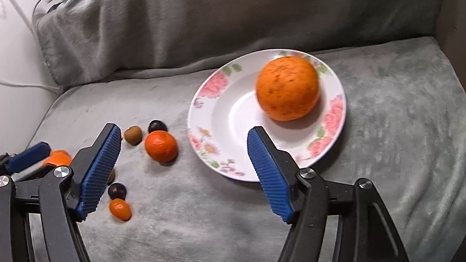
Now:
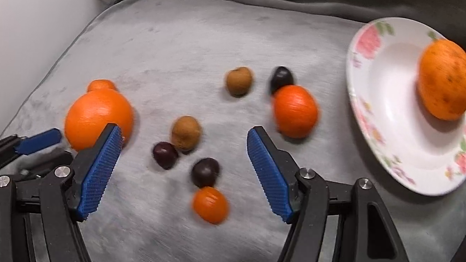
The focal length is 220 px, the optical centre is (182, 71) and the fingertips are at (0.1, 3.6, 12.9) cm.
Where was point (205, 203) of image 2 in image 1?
[114, 207]
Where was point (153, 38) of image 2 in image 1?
[89, 116]
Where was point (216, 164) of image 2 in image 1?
[122, 186]
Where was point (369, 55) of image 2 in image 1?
[214, 95]
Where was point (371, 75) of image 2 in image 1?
[216, 109]
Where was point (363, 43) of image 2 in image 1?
[208, 87]
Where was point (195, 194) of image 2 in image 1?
[109, 203]
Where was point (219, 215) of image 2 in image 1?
[127, 215]
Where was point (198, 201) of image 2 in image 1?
[112, 206]
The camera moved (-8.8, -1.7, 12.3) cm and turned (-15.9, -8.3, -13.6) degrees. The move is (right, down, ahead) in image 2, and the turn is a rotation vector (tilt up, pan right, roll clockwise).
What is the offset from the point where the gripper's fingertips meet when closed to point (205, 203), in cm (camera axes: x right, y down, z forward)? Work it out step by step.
Match in image 1: (114, 207)
Lens distortion: too large to triangulate
Depth by eye ≈ 13.1 cm
Right of the camera ≈ 1.6 cm
Down from the camera ≈ 9.1 cm
Offset = (right, down, depth) - fingertips = (1.6, 9.1, 13.1) - (0.1, 3.6, 12.9) = (1.5, 5.5, 0.2) cm
Between the fingers? no
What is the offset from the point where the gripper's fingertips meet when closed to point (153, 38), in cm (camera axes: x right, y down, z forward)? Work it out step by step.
Match in image 1: (89, 116)
Lens distortion: too large to triangulate
Depth by eye ≈ 30.8 cm
Right of the camera ≈ -4.1 cm
Down from the camera ≈ -4.8 cm
Offset = (right, down, depth) - fingertips = (-4.1, -4.8, 30.8) - (0.1, 3.6, 12.9) = (-4.2, -8.4, 17.9) cm
Between the fingers? no
